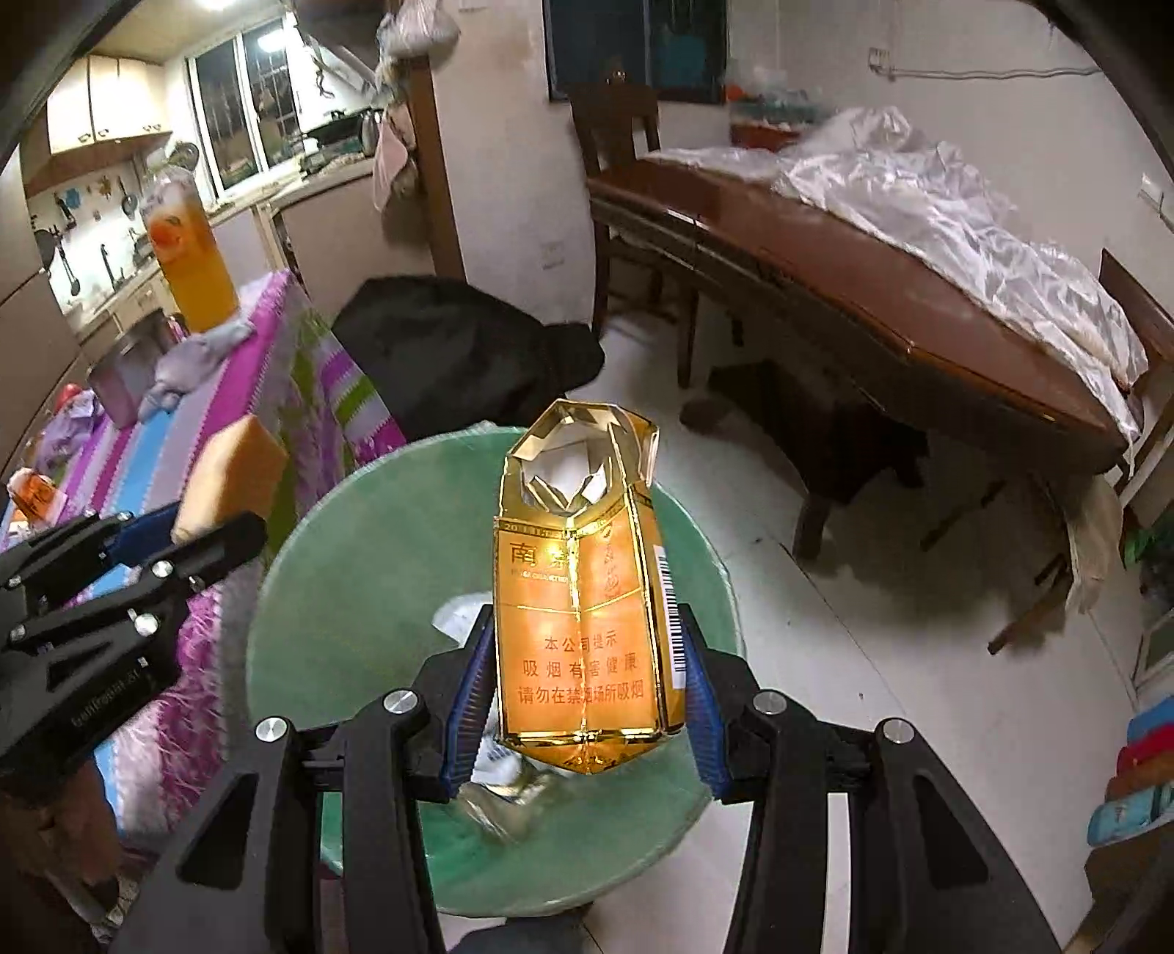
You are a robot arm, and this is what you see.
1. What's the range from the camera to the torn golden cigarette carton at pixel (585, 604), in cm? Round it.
~11 cm.
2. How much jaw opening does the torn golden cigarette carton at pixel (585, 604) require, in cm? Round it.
~4 cm.
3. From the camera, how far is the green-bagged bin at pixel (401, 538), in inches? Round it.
~11 in.
